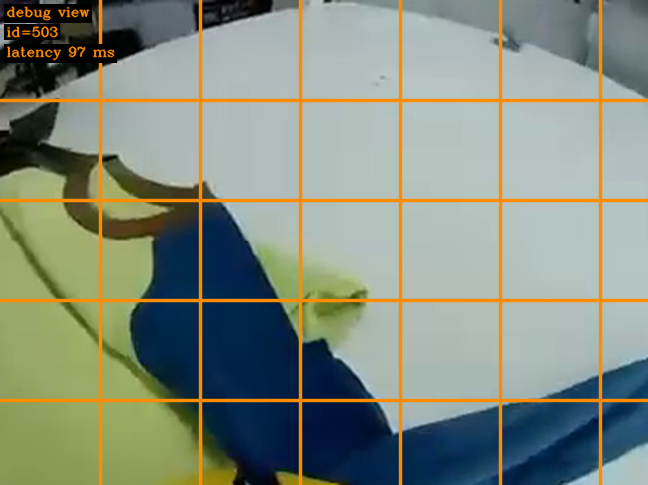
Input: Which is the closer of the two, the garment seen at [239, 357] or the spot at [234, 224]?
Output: The garment seen at [239, 357].
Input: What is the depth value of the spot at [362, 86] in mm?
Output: 454 mm.
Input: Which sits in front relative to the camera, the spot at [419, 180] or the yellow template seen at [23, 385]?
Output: The yellow template seen at [23, 385].
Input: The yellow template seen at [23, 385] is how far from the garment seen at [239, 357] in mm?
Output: 123 mm.
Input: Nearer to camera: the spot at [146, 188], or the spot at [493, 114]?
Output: The spot at [146, 188].
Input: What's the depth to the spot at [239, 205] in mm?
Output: 272 mm.
